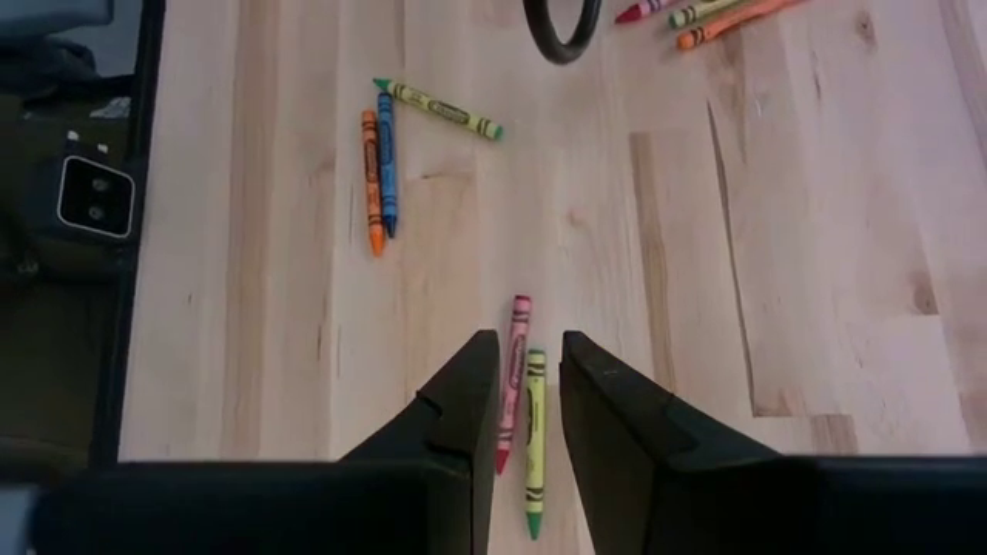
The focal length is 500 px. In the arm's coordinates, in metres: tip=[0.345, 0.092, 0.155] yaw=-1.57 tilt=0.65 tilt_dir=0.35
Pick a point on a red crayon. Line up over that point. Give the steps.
Red crayon: at (522, 301)
Where the gripper would land: (590, 384)
Gap right in the picture ≈ -0.033 m
Gap up in the picture ≈ 0.043 m
Picture right, in the arm's axes = (cos(yaw), sin(yaw)) = (cos(-1.57), sin(-1.57)) = (0.001, -1.000)
Picture up, in the arm's axes = (-sin(yaw), cos(yaw)) = (1.000, 0.001)
Move = gap right × picture right + gap up × picture up = -0.033 × (0.001, -1.000) + 0.043 × (1.000, 0.001) = (0.043, 0.033) m
Goal = tip + move = (0.345, 0.092) + (0.043, 0.033) = (0.388, 0.125) m
Distance to move = √(0.043² + 0.033²) = 0.054 m
Lined up before moving (within 0.02 m)? 0.054 ≥ 0.02, so no
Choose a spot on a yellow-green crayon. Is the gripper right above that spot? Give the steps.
Yellow-green crayon: at (409, 94)
Where the gripper would land: (590, 384)
Gap right in the picture ≈ -0.099 m
Gap up in the picture ≈ 0.173 m
Picture right, in the arm's axes = (cos(yaw), sin(yaw)) = (cos(-1.57), sin(-1.57)) = (0.001, -1.000)
Picture up, in the arm's axes = (-sin(yaw), cos(yaw)) = (1.000, 0.001)
Move = gap right × picture right + gap up × picture up = -0.099 × (0.001, -1.000) + 0.173 × (1.000, 0.001) = (0.173, 0.099) m
Goal = tip + move = (0.345, 0.092) + (0.173, 0.099) = (0.518, 0.191) m
Distance to move = √(0.173² + 0.099²) = 0.199 m
Lined up (within 0.02 m)? 0.199 ≥ 0.02, so no
